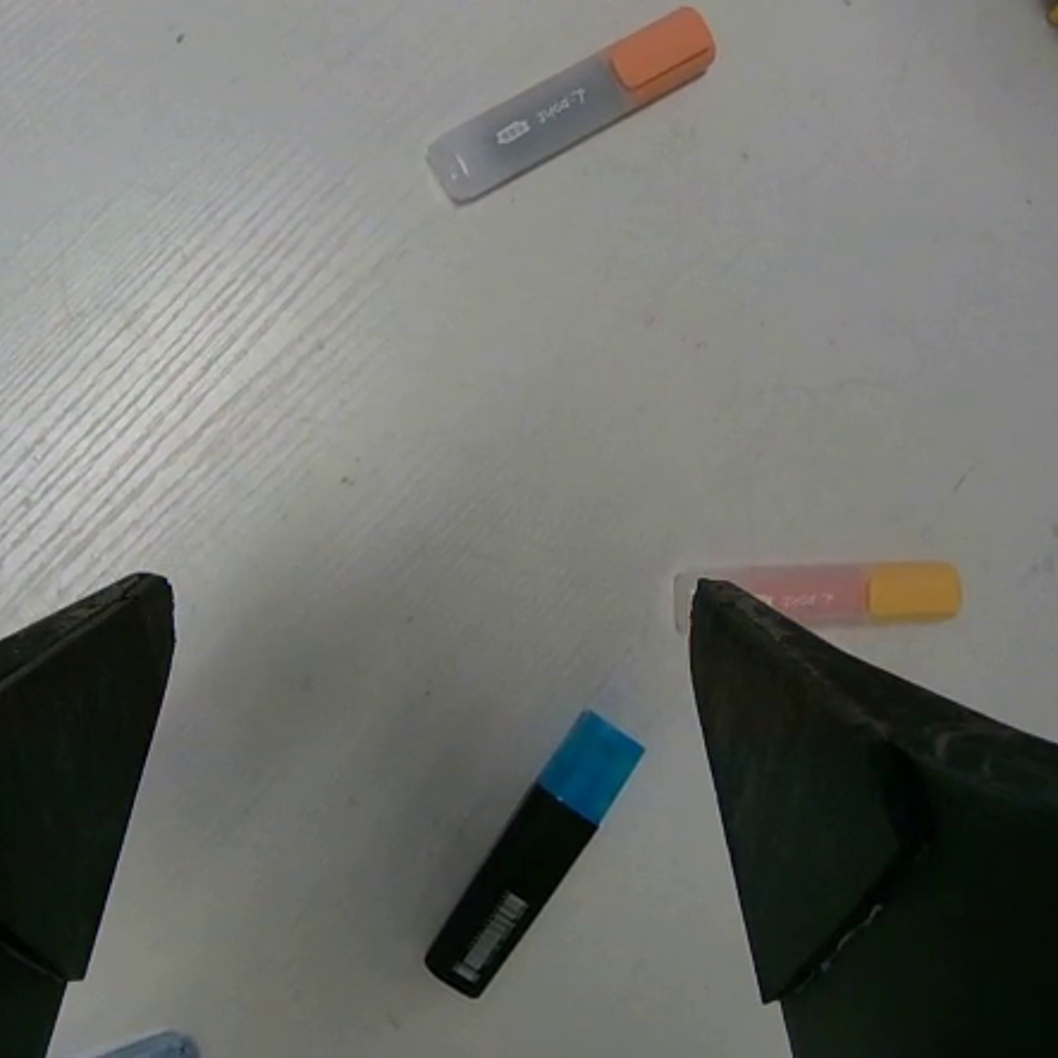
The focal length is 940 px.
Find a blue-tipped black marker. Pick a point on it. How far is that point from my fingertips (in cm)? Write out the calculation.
Where the fingertips would meet: pixel (425, 599), depth: about 14.9 cm
Blue-tipped black marker: pixel (586, 772), depth: about 32.8 cm
Forward = object depth - fingertip depth = 32.8 - 14.9 = 17.9 cm
Right of the fingertips: about 5.0 cm
Down from the fingertips: about 8.1 cm
Total distance = sqrt(forward^2 + right^2 + down^2) = sqrt(17.9^2 + 5.0^2 + 8.1^2) = 20.3 cm
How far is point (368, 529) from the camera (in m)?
0.33
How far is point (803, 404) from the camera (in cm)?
36.7
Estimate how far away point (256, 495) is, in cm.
31.7
